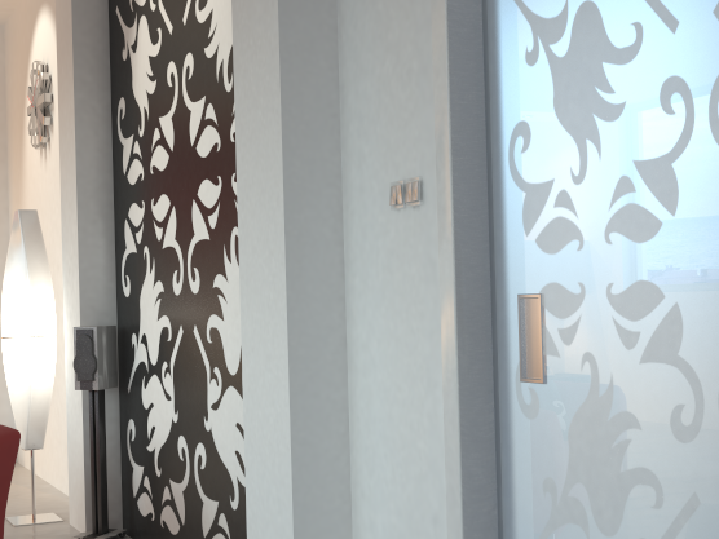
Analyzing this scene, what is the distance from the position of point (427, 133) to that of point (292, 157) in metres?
0.56

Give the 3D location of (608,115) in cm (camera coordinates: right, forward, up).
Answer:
(55, 259, 34)

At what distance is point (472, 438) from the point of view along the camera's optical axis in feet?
9.76

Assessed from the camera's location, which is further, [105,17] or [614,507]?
[105,17]

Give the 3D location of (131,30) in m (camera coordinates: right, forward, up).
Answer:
(-1.15, 5.73, 1.20)

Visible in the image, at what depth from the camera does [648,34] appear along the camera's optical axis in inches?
97.3

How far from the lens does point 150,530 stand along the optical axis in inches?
219

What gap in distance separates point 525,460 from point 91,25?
4.10 m

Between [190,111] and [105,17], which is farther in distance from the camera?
[105,17]

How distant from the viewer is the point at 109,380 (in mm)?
5847

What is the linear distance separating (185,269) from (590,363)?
2693 mm

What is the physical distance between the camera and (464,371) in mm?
2970

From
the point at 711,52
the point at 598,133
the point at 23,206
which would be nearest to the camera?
the point at 711,52

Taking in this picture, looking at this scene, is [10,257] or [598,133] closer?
[598,133]

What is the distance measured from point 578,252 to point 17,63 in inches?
269

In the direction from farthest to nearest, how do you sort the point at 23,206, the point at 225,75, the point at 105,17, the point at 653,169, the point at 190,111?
1. the point at 23,206
2. the point at 105,17
3. the point at 190,111
4. the point at 225,75
5. the point at 653,169

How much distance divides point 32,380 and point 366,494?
342cm

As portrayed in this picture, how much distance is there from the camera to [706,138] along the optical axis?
2.32 metres

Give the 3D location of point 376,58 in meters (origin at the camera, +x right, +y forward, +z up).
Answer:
(0.05, 3.37, 0.62)

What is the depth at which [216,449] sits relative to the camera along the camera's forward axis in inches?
184

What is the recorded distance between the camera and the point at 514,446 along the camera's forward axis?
293cm

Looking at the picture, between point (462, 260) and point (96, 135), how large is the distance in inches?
141

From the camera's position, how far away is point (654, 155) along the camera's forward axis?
2.46 meters
